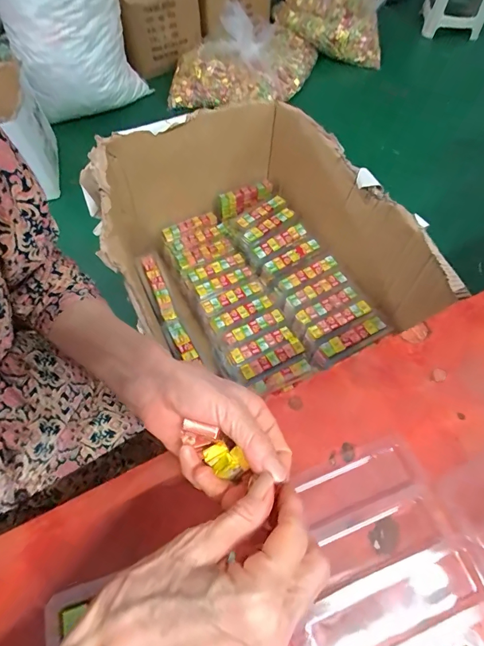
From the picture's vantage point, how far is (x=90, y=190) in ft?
1.85

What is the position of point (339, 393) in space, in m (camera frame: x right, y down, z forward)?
(0.086, 0.062, 0.318)

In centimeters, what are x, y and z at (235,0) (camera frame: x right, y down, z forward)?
(-2.5, -134.2, 150.6)

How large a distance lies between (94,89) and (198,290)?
128.9 cm

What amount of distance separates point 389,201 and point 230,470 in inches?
18.72

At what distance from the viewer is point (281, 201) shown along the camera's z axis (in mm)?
777

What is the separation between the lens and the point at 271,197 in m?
0.82

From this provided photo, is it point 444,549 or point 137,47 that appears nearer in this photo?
point 444,549

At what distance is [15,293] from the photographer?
31.7 cm

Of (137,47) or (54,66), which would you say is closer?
(54,66)

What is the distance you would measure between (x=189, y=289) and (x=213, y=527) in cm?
58.0

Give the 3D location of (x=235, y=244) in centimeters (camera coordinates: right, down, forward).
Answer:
(-1.3, -17.0, 77.8)

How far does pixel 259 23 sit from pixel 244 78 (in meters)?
0.51

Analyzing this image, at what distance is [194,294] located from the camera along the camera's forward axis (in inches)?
28.50

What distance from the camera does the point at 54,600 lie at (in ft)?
0.79

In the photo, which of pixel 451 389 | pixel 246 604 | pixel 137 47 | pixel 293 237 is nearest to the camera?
pixel 246 604

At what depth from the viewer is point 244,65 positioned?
164.9 cm

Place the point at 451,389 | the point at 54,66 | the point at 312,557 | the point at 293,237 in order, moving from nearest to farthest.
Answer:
the point at 312,557
the point at 451,389
the point at 293,237
the point at 54,66

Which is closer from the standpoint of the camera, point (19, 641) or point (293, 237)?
point (19, 641)

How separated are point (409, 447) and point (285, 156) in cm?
58.0

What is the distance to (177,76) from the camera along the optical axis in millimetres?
1655

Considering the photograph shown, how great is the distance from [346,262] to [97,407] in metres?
0.49

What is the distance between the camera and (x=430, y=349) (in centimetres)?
33.3
